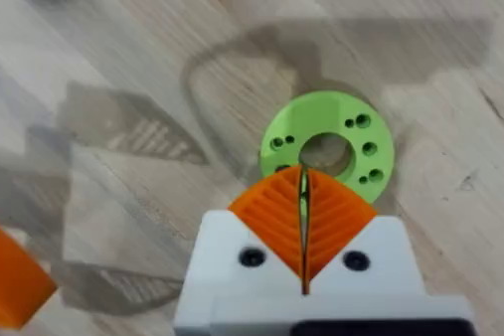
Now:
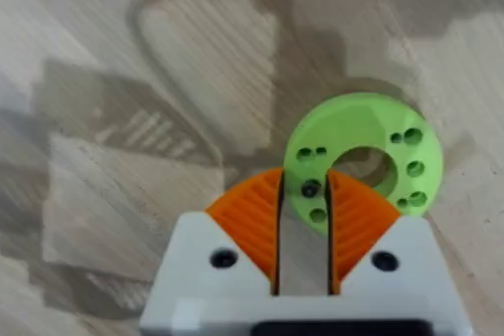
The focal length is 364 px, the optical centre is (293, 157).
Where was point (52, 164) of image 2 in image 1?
[71, 171]
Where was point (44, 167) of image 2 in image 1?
[65, 174]
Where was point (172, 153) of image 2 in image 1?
[170, 154]
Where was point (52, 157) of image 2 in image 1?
[72, 165]
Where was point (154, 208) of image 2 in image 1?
[157, 204]
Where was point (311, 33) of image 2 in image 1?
[274, 47]
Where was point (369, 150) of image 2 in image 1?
[328, 135]
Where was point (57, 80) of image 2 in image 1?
[77, 99]
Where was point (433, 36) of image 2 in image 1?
[372, 42]
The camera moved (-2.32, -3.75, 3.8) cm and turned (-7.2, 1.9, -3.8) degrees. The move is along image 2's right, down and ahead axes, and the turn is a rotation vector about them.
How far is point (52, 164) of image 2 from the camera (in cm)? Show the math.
In image 1: (71, 171)
Lens distortion: small
Corrected for the turn = (71, 171) rotated by (7.2, -1.9, 3.8) degrees = (54, 109)
Parallax in y = 109 - 164 = -55 px
Pixels from centre = 109 - 157 = -48 px
Depth = (focal length × move down - pixels from centre × move ahead) / parallax = (364 × (-3.75) - (-48) × 3.8) / (-55) = (-1365 - (-182.4)) / (-55) = -1182.6 / (-55) = 21.5 cm
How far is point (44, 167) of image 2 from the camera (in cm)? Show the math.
In image 1: (65, 174)
Lens distortion: small
Corrected for the turn = (65, 174) rotated by (7.2, -1.9, 3.8) degrees = (48, 112)
Parallax in y = 112 - 167 = -55 px
Pixels from centre = 112 - 157 = -45 px
Depth = (focal length × move down - pixels from centre × move ahead) / parallax = (364 × (-3.75) - (-45) × 3.8) / (-55) = (-1365 - (-171)) / (-55) = -1194 / (-55) = 21.7 cm
